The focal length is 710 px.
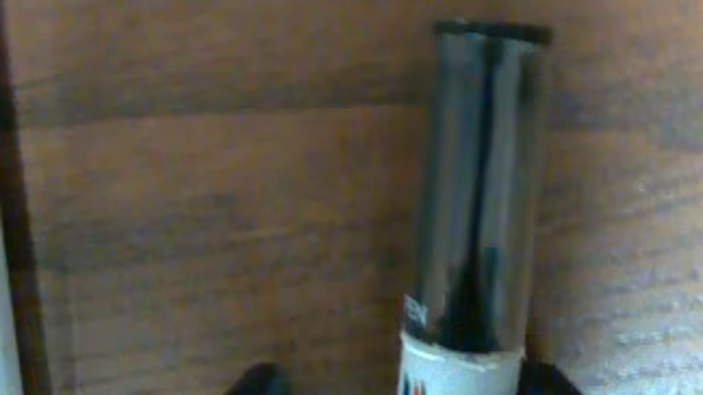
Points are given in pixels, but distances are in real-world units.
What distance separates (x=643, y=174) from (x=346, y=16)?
0.145 ft

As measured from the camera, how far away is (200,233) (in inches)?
3.80

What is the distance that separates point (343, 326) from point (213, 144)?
30 mm

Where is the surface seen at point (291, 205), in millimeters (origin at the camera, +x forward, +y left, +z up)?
(95, 8, -1)

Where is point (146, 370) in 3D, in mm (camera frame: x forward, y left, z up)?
(101, 28, -24)

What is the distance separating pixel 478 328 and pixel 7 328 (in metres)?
0.058

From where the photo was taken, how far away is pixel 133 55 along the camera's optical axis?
9.3 cm

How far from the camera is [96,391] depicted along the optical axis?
0.333 feet

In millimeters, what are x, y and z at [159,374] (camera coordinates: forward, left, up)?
(101, 26, -24)

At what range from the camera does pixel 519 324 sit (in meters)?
0.084

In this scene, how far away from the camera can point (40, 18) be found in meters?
0.093

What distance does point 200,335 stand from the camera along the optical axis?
9.9 cm

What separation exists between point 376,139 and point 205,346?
1.45 inches

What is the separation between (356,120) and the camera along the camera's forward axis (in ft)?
0.303

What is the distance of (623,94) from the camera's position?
0.293ft

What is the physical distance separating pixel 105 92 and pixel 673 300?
0.265 ft

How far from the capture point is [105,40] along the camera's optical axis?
93 millimetres
